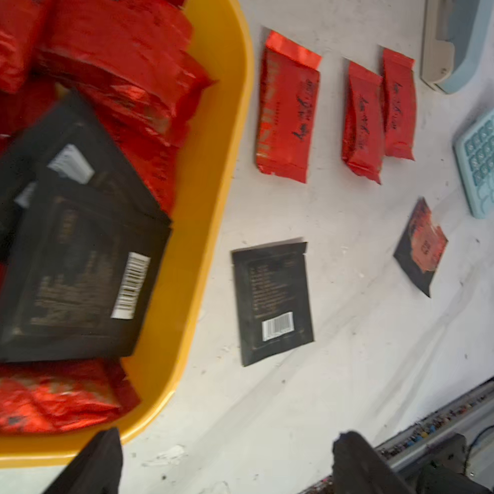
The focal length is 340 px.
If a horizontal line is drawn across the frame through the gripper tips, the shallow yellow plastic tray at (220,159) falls above it.
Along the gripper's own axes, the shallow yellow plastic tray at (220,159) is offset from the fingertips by 0.7 cm left, 4.9 cm up and 13.2 cm forward.
